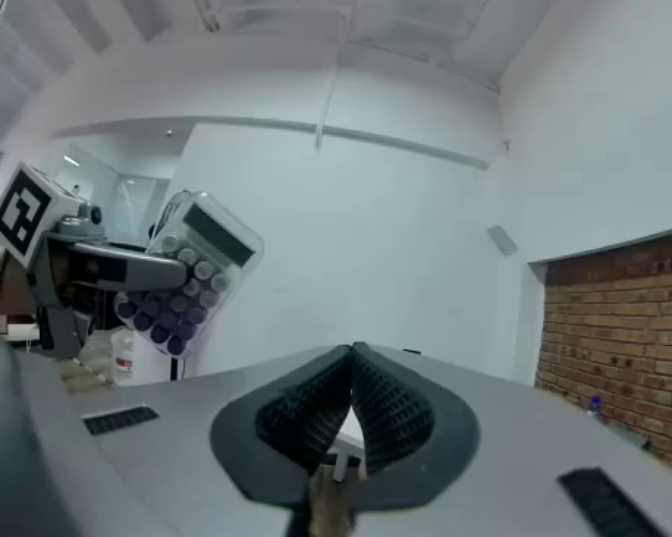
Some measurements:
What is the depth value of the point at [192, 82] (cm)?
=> 146.6 centimeters
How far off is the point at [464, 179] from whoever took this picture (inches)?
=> 57.3 inches
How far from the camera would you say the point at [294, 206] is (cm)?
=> 144.3 centimeters
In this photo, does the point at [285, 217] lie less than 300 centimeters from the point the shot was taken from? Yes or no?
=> yes
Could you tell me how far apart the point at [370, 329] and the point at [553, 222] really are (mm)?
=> 1353 millimeters
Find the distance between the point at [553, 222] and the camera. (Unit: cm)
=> 100.1 centimeters
